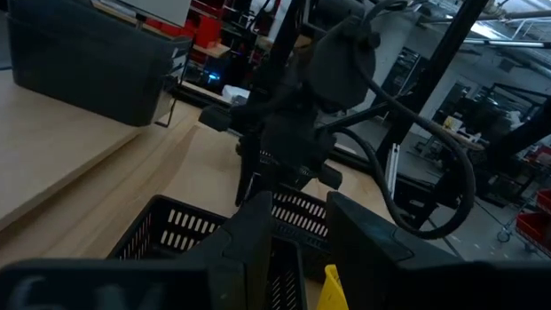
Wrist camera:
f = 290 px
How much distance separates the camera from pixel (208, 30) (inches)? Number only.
93.5
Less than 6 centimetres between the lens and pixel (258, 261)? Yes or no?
No
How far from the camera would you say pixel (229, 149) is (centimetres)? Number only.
56.6
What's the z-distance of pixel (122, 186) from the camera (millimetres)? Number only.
347
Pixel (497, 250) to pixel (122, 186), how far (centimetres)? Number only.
352.9
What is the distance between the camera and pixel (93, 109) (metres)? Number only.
0.399
